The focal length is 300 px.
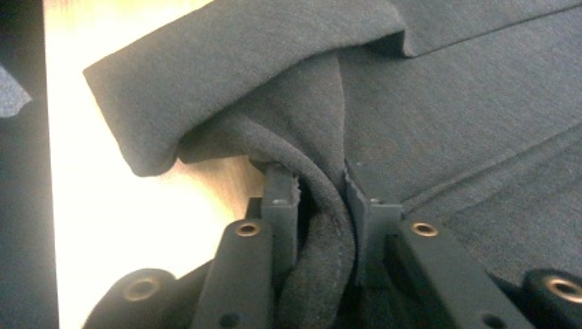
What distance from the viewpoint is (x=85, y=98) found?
0.133 metres

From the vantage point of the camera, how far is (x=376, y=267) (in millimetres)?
80

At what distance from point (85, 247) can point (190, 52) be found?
0.265ft

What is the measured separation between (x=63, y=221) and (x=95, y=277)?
2.6 cm

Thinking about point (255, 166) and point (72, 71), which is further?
point (72, 71)

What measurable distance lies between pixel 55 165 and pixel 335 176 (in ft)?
0.370

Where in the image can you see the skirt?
[446, 103]

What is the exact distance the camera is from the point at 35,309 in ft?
0.337

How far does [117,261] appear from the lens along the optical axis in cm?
10.8

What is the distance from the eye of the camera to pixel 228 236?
2.65 inches

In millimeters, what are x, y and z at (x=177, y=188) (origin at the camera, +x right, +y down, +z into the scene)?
(-40, 9, 106)

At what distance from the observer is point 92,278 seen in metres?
0.105

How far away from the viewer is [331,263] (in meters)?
0.081

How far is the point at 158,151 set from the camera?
0.292 ft

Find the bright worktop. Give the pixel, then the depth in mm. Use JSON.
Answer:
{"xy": [89, 225], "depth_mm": 112}

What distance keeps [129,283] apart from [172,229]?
0.059 m

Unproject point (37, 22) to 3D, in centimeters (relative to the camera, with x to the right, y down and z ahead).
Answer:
(-12.7, -7.1, 14.9)
